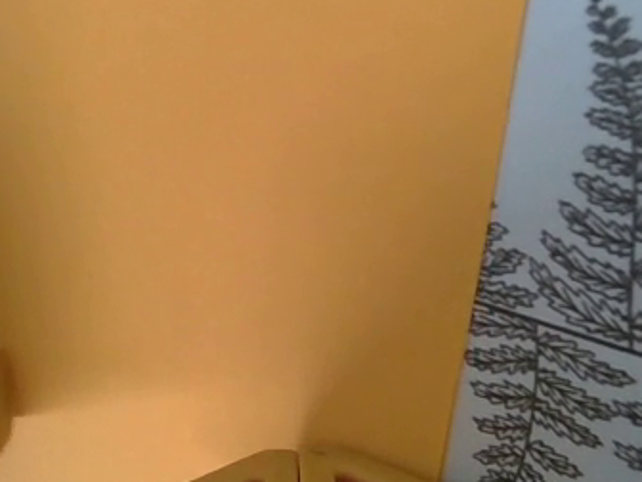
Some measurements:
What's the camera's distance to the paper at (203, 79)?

84 millimetres

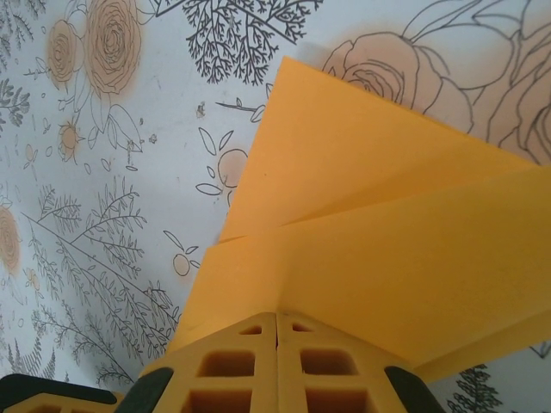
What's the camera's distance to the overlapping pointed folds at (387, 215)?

71 millimetres

